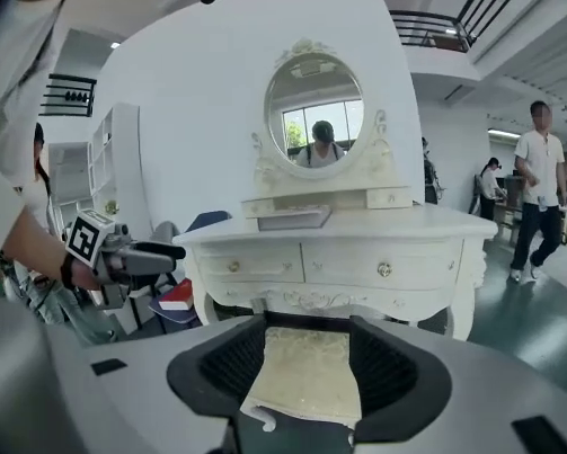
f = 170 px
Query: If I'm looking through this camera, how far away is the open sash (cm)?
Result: not in the image
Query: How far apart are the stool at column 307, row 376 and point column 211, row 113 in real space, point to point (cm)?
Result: 125.8
